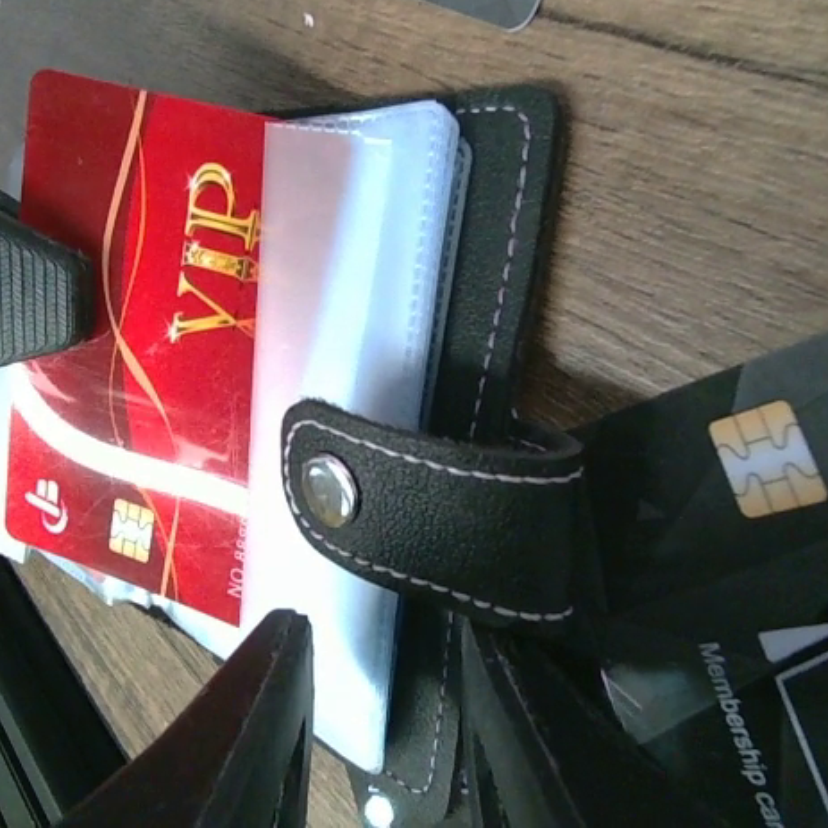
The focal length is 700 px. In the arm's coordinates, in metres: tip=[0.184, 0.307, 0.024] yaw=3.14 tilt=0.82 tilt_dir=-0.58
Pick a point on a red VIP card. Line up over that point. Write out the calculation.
Red VIP card: pixel (142, 179)
Spot straight below the gripper: (404, 643)
Gap right in the picture ≈ -0.039 m
Gap up in the picture ≈ 0.069 m
Picture right, in the arm's axes = (cos(yaw), sin(yaw)) = (cos(3.14), sin(3.14)) = (-1.000, 0.002)
Picture up, in the arm's axes = (-sin(yaw), cos(yaw)) = (-0.002, -1.000)
Move = gap right × picture right + gap up × picture up = -0.039 × (-1.000, 0.002) + 0.069 × (-0.002, -1.000) = (0.039, -0.069) m
New position = tip + move = (0.184, 0.307) + (0.039, -0.069) = (0.223, 0.238) m
Distance to move = √(0.039² + (-0.069)²) = 0.079 m
Lined up already (within 0.02 m)? 0.079 ≥ 0.02, so no
